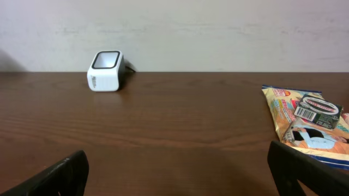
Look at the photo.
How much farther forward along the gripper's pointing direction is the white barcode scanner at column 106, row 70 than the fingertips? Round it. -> 0.40 m.
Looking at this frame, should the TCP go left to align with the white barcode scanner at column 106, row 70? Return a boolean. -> True
